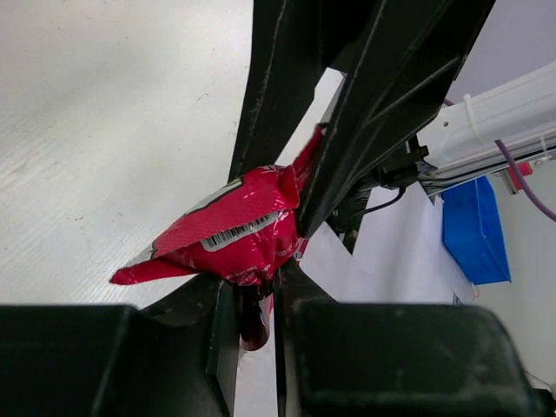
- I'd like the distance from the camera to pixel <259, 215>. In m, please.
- Around 0.099 m
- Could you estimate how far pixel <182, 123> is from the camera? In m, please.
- Around 0.368 m
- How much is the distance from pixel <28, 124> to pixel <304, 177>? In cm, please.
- Around 25.7 cm
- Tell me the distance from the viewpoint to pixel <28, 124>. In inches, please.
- Around 10.3 in
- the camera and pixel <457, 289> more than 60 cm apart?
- Yes
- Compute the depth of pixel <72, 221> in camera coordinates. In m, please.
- Around 0.267 m
